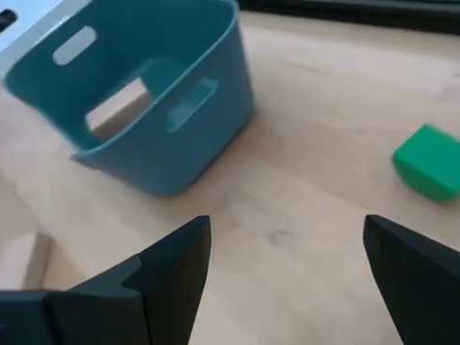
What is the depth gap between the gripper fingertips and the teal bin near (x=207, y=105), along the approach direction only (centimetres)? 10.7
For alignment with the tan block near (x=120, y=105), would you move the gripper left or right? left
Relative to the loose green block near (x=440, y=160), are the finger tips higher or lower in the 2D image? lower
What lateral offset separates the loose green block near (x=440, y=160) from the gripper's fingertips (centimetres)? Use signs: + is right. 8.6
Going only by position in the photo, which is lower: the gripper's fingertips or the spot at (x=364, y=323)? the spot at (x=364, y=323)
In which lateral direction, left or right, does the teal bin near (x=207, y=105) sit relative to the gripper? left
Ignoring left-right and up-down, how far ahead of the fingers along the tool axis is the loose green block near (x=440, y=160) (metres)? 0.057
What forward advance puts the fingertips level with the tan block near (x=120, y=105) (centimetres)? 17.8
